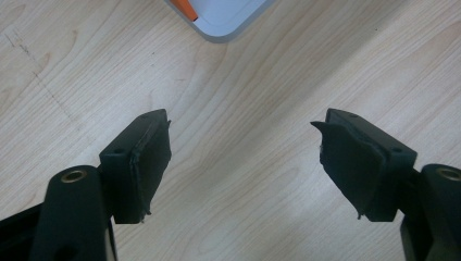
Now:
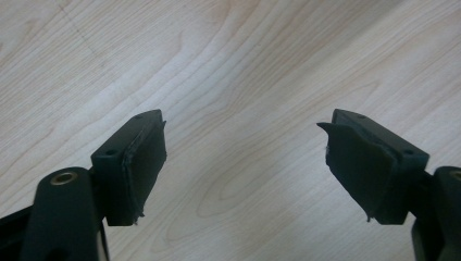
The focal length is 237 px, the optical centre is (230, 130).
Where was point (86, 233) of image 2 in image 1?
on the gripper
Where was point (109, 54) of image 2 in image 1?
[84, 118]
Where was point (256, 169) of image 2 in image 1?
[231, 222]
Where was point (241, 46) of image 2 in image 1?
[210, 101]
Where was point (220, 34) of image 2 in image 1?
[188, 91]
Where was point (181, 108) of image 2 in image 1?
hidden
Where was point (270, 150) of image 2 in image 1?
[243, 203]
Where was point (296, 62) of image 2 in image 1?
[263, 114]
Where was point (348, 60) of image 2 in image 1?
[312, 109]
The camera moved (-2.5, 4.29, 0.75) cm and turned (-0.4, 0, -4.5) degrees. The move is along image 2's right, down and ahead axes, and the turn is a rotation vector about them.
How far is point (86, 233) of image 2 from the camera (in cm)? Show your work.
In image 1: it moves with the camera, so can't triangulate
Estimated depth ≈ 5.1 cm
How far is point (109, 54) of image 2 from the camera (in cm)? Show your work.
In image 1: (84, 118)
Lens distortion: small
Corrected for the turn = (84, 118) rotated by (0.4, 0, 4.5) degrees = (85, 105)
Shift in y = 105 - 54 = 51 px
Pixels from centre = 105 - 130 = -25 px
Depth = (focal length * move down - pixels from centre * move ahead) / shift = (237 * 4.29 - (-25) * 0.75) / 51 = (1016.73 - (-18.75)) / 51 = 1035.48 / 51 = 20.3 cm
